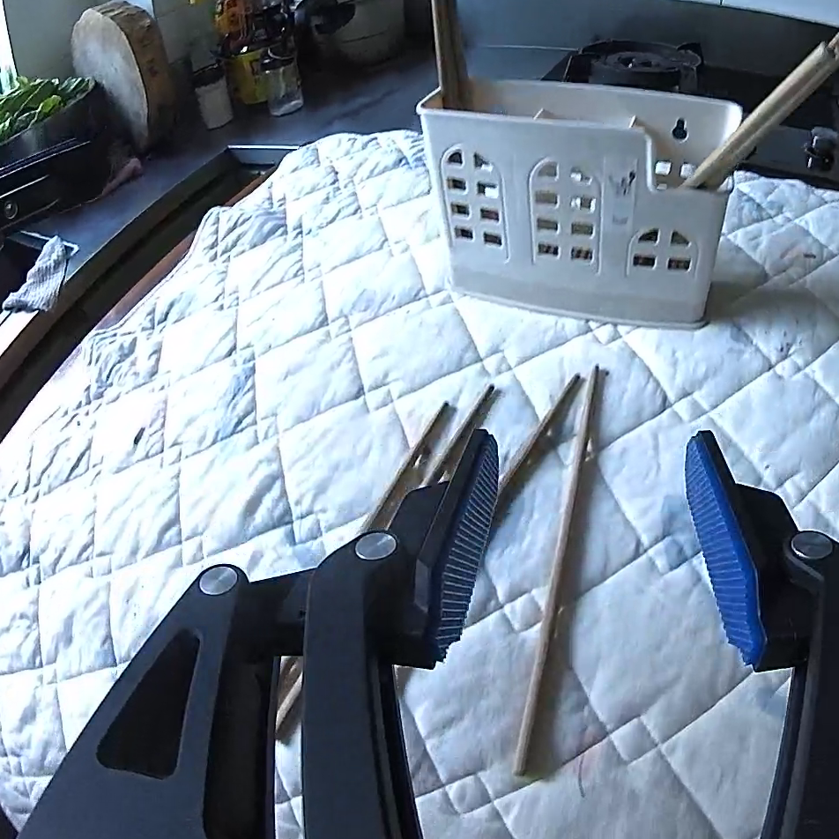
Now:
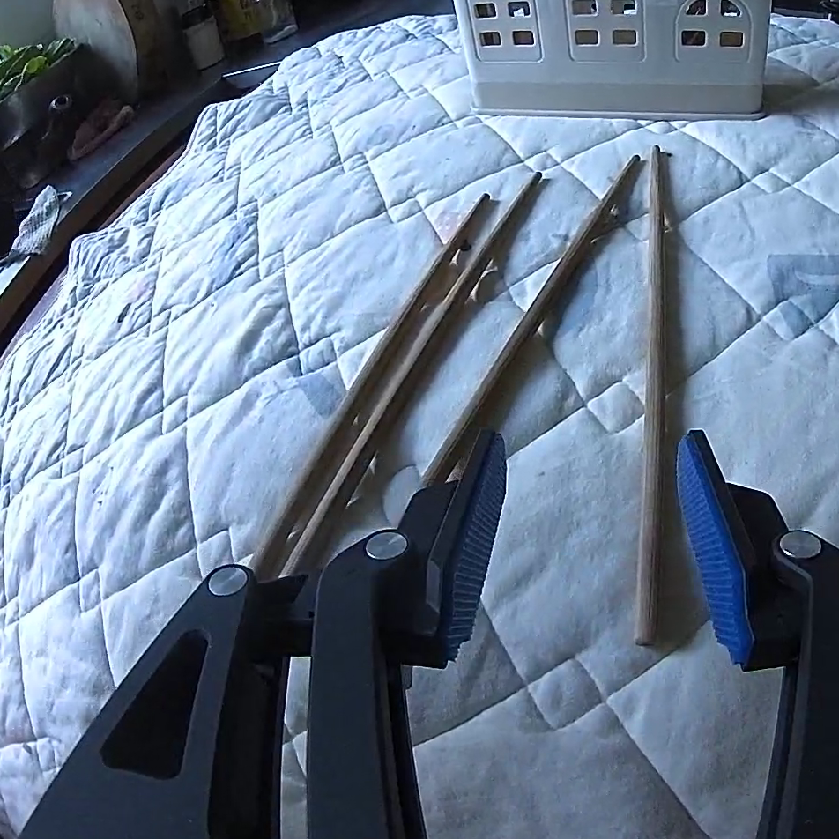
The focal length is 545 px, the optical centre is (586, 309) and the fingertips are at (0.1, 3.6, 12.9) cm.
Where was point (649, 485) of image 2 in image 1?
[536, 674]
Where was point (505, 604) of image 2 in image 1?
[434, 737]
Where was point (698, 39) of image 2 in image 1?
[648, 262]
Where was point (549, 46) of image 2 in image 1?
[515, 251]
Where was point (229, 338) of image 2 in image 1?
[236, 497]
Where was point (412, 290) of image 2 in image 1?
[382, 489]
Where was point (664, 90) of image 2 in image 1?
[614, 299]
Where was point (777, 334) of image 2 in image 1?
[656, 566]
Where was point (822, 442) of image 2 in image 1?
[667, 660]
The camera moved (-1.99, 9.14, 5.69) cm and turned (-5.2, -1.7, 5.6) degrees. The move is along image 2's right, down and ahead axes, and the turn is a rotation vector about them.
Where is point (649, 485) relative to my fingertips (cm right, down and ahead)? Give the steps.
Same point in image 1: (536, 674)
Lens distortion: too large to triangulate
Depth ≈ 15.8 cm
Right of the camera ≈ 1.9 cm
Down from the camera ≈ 5.3 cm
Offset = (right, down, depth) − fingertips = (1.9, 5.3, 15.8) − (0.1, 3.6, 12.9) = (1.8, 1.7, 2.9) cm
Between the fingers? no
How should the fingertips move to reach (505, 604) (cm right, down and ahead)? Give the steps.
Same point in image 1: (434, 737)
Lens distortion: too large to triangulate
Depth ≈ 13.6 cm
Right of the camera ≈ -2.3 cm
Down from the camera ≈ 8.3 cm
Offset = (right, down, depth) − fingertips = (-2.3, 8.3, 13.6) − (0.1, 3.6, 12.9) = (-2.4, 4.7, 0.7) cm
Between the fingers? no
